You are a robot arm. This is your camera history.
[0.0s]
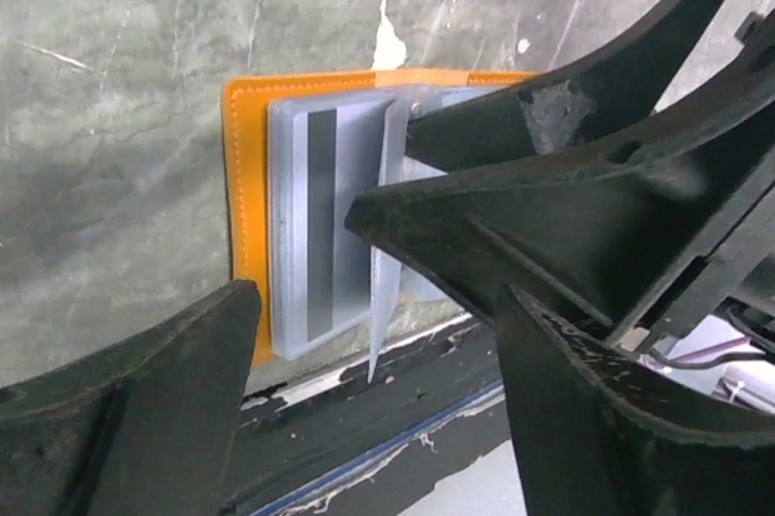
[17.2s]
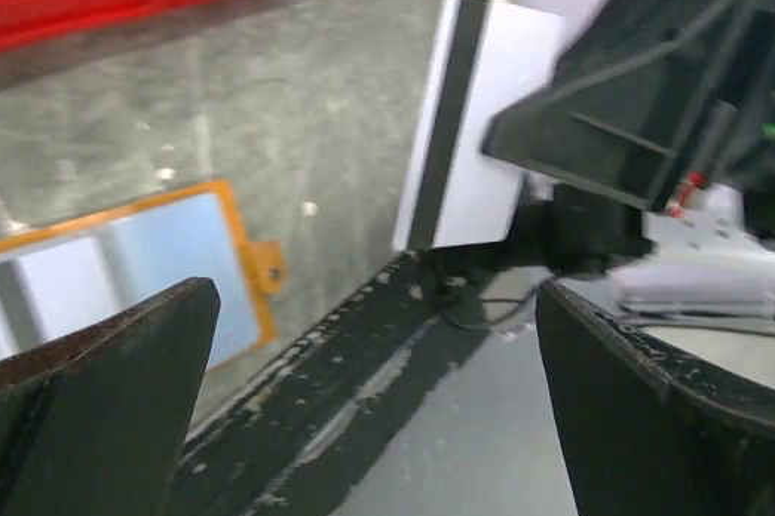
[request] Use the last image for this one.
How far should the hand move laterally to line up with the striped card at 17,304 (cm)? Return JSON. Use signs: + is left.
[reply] {"left_cm": 17}
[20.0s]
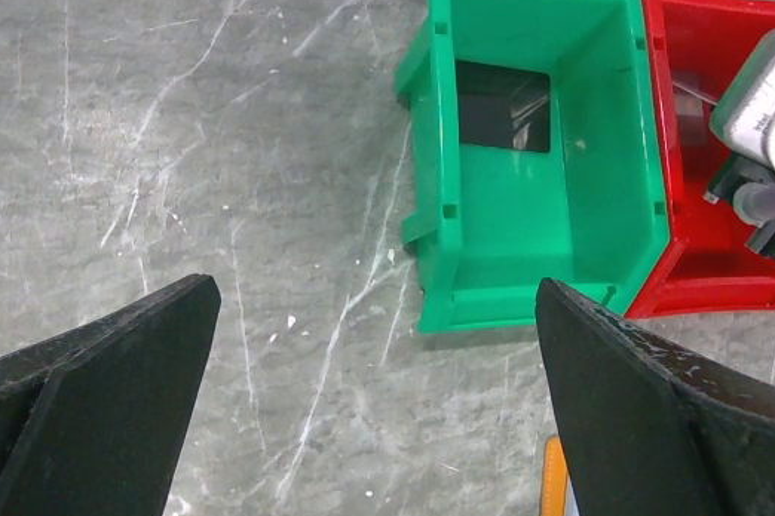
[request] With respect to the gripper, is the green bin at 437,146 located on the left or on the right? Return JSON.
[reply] {"answer": "right"}
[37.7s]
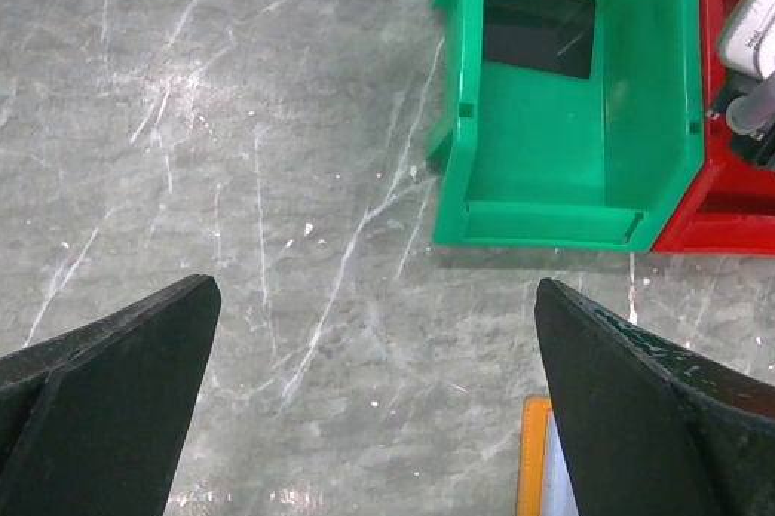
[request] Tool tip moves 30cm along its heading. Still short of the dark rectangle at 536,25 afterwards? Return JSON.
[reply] {"answer": false}
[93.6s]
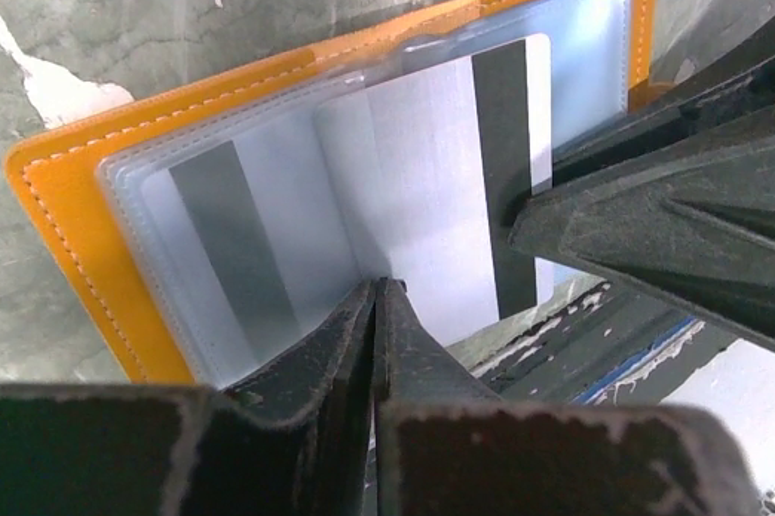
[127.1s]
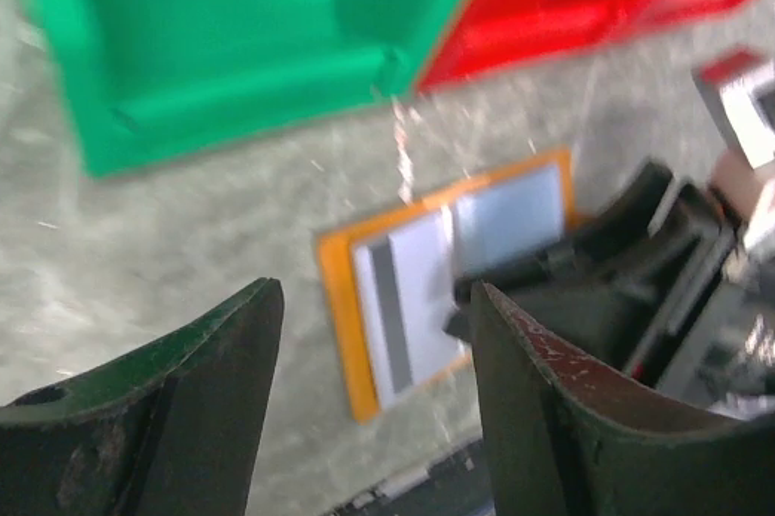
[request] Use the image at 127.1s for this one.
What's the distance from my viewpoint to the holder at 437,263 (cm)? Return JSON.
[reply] {"answer_cm": 29}
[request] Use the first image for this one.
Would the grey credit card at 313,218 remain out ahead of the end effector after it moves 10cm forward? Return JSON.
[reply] {"answer": false}
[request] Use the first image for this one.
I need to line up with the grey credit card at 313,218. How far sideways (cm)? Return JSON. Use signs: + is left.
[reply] {"left_cm": 3}
